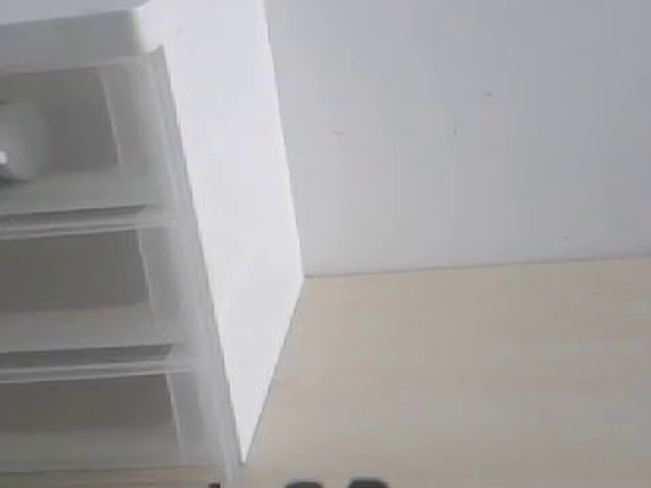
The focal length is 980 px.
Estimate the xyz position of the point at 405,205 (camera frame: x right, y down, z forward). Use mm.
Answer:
(56, -27, 681)

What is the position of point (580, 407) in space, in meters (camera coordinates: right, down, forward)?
(0.135, 0.087, 0.513)

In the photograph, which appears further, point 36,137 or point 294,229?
point 294,229

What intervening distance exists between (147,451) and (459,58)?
316 millimetres

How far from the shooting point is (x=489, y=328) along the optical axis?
23.94 inches

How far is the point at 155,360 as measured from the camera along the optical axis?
0.479 meters

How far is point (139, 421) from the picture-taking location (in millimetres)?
496

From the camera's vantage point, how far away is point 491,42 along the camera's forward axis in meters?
0.627

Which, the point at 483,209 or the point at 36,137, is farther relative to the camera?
the point at 483,209

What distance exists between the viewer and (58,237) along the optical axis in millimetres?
463

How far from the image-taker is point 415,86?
64.5cm

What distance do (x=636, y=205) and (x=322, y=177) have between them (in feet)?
0.700

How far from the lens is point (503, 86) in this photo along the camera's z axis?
0.637 m

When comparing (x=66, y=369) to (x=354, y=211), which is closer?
(x=66, y=369)

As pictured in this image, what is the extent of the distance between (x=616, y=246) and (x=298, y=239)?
222 millimetres

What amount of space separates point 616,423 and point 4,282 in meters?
0.313

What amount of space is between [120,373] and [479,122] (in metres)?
0.299

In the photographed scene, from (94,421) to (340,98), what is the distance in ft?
0.903

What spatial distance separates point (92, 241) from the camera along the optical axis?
463 mm

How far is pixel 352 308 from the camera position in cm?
66.2

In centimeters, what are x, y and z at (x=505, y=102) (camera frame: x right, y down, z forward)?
(11.7, -9.2, 64.1)
